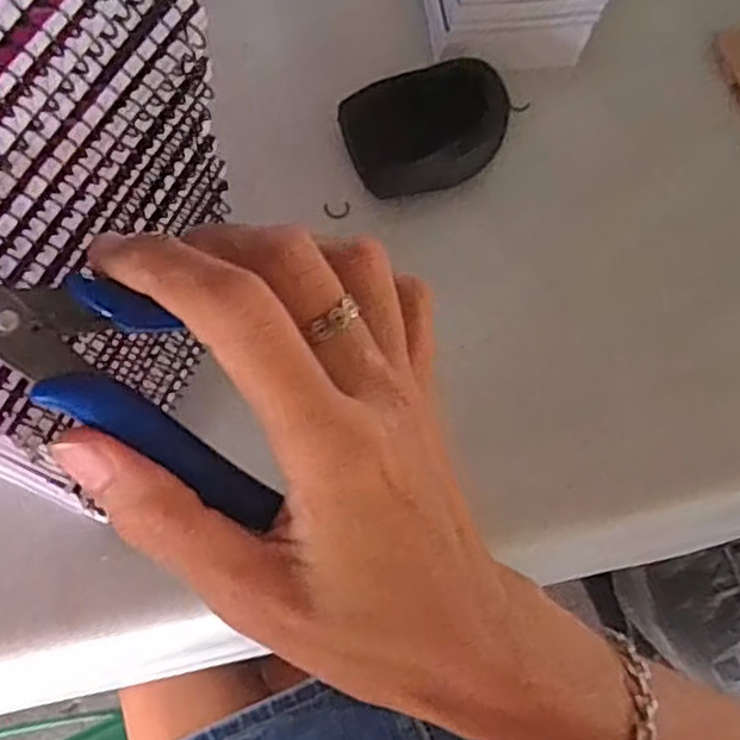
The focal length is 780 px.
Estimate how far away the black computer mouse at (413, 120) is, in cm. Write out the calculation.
Edges: (348, 153), (511, 104)
Physical size ≈ 9.1 cm
Size in the image = √((511 − 348)² + (153 − 104)²) = 170 px
Distance = focal length × physical size ÷ size in the image = 780 × 9.1 ÷ 170 = 41.8 cm
